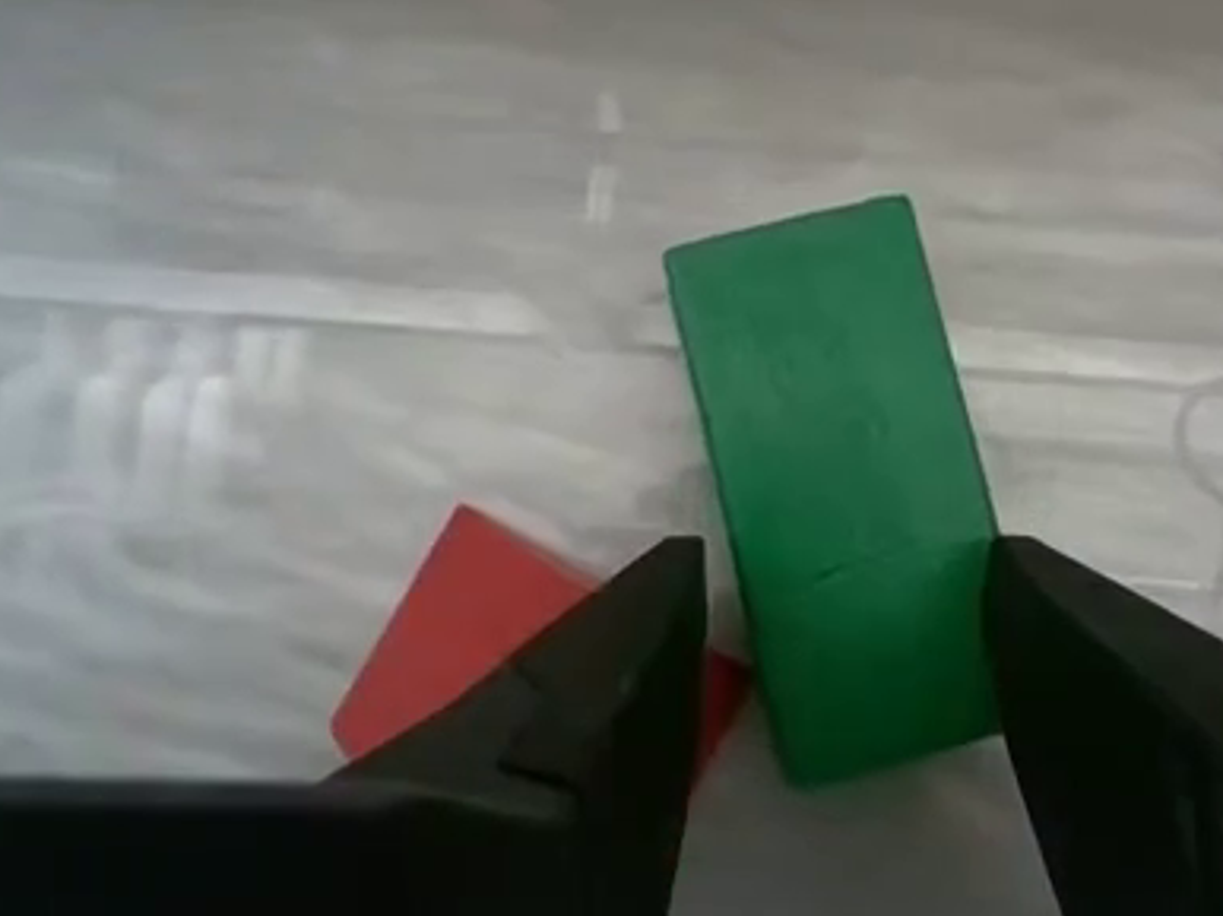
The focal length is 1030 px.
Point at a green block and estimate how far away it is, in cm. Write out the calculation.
Location: (857, 508)
Endpoints: (788, 219), (912, 757)
Apparent size = √((912 - 788)² + (757 - 219)²) = 552 px
True size ≈ 5.7 cm
Depth = focal length · true size / apparent size = 1030 · 5.7 / 552 = 10.6 cm
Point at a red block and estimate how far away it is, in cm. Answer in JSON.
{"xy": [492, 594], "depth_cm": 11.9}
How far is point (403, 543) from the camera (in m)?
0.123
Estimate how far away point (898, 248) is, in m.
0.110
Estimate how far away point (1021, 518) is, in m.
0.123
